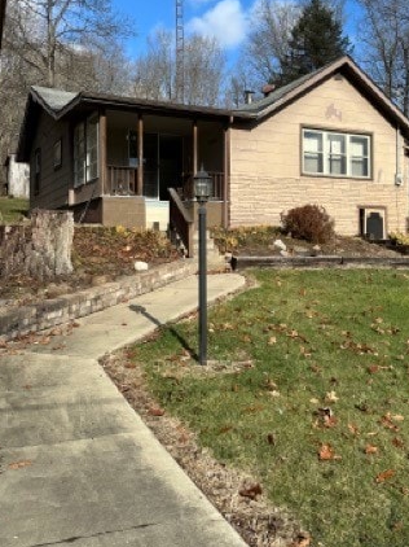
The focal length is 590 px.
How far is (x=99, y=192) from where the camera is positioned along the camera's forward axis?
15.6 meters

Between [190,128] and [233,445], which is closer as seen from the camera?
[233,445]

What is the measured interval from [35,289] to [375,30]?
39.5 metres

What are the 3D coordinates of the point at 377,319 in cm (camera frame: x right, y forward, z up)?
(238, 812, -63)

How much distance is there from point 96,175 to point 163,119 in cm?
261

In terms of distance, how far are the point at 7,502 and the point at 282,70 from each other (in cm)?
4011

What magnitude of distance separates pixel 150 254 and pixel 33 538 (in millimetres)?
8966

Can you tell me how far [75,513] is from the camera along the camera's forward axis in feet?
11.4

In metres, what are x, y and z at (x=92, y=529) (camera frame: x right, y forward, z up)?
(-0.58, 3.29, -1.34)

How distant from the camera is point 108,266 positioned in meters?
10.5

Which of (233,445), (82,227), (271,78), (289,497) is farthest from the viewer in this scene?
(271,78)

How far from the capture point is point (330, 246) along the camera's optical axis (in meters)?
15.4

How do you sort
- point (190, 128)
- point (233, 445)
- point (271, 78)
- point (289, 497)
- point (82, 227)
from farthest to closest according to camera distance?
point (271, 78) → point (190, 128) → point (82, 227) → point (233, 445) → point (289, 497)

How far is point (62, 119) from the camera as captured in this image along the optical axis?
58.2ft

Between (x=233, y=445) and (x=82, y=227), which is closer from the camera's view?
(x=233, y=445)

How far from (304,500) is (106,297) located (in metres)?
5.85

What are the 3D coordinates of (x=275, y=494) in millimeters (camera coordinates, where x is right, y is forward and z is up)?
(427, 3658, -1312)

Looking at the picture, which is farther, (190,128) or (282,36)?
(282,36)

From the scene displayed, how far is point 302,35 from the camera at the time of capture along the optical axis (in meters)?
38.4

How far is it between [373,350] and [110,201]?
9.88 meters

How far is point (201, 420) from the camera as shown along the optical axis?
187 inches

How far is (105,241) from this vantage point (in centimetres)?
1245

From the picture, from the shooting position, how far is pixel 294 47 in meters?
38.8
